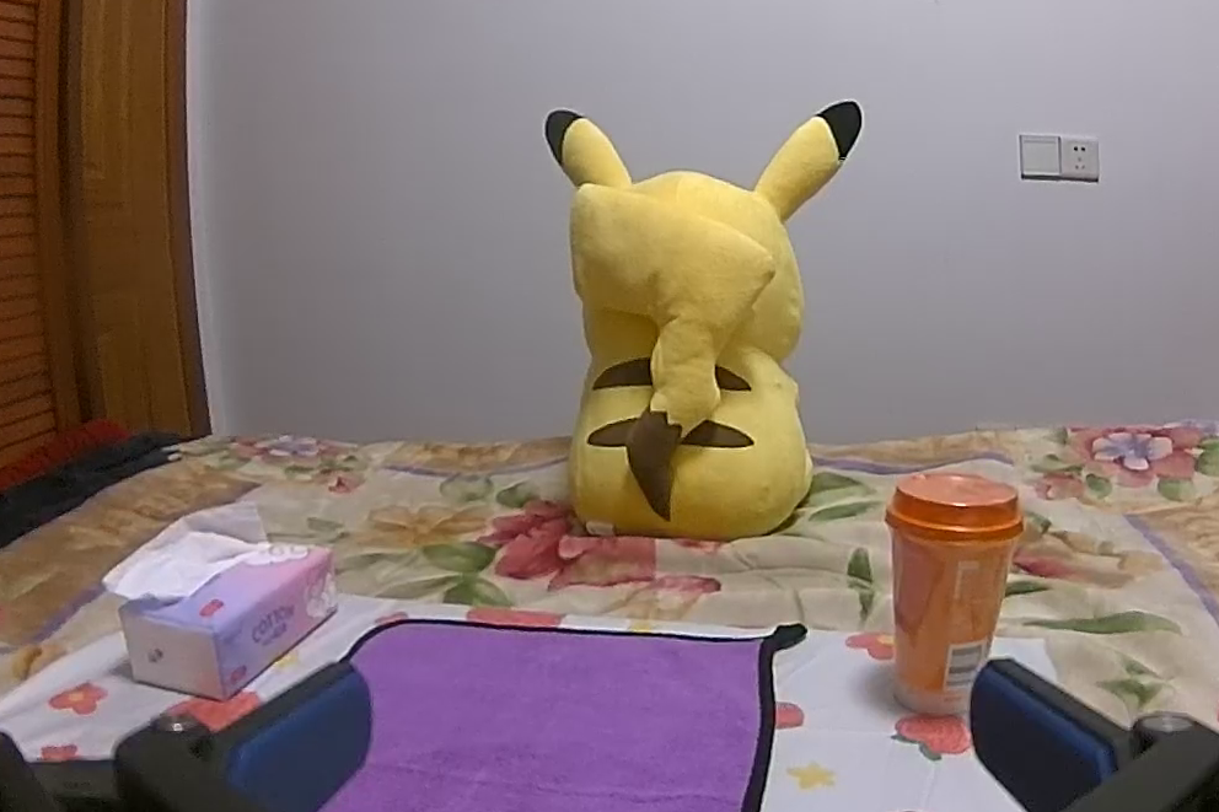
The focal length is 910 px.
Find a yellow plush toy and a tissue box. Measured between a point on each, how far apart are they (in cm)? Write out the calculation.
Yellow plush toy: at (687, 279), depth ≈ 80.6 cm
Tissue box: at (203, 645), depth ≈ 52.1 cm
Offset across the image ≈ 42.0 cm
Depth offset = 80.6 - 52.1 = 28.5 cm
Distance = sqrt(offset across the image^2 + depth offset^2) = sqrt(42.0^2 + 28.5^2) = 50.8 cm
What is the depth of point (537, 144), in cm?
181.8
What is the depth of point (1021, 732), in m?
0.11
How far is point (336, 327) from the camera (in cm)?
198.4
